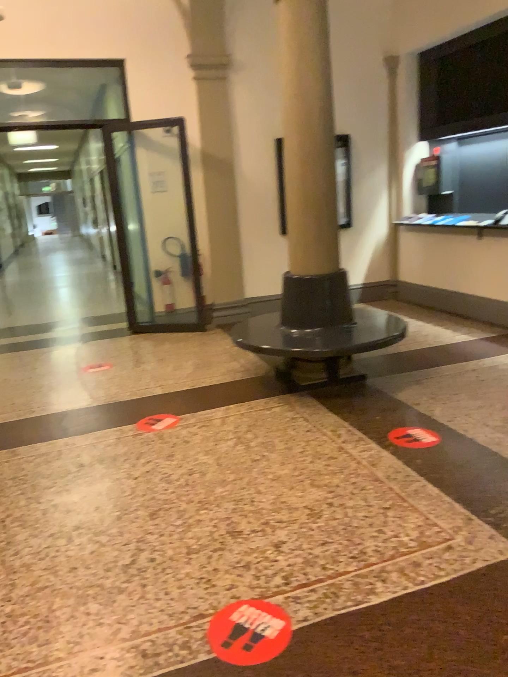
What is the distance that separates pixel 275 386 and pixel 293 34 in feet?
8.19

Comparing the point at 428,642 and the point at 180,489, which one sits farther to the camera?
the point at 180,489

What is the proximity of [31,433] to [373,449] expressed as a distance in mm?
2230

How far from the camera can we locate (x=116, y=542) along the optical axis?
247 cm

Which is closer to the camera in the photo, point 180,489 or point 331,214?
point 180,489

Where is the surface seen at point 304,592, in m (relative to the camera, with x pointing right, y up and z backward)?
(0.19, -0.98, -2.10)

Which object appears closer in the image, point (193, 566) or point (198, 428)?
point (193, 566)

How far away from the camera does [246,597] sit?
2092 mm

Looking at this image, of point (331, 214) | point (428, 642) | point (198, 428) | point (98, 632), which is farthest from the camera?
point (331, 214)

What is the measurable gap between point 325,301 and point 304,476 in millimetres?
1594

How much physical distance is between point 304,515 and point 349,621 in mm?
679

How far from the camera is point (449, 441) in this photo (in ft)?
10.5

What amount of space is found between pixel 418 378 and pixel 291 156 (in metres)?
1.91

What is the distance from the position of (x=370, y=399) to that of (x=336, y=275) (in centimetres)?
97

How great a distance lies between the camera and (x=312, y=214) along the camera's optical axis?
4.08 meters

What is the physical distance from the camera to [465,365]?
4.52 metres

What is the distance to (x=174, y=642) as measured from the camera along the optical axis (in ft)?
6.26

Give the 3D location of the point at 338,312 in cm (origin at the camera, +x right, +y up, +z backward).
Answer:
(65, 14, -422)

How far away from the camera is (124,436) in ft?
11.9

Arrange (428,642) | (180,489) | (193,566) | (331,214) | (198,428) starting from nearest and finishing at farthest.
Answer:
1. (428,642)
2. (193,566)
3. (180,489)
4. (198,428)
5. (331,214)

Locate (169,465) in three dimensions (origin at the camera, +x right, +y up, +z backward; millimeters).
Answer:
(-473, -761, -3178)

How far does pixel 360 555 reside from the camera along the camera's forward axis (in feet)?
7.49

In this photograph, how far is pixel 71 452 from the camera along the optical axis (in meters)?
3.44
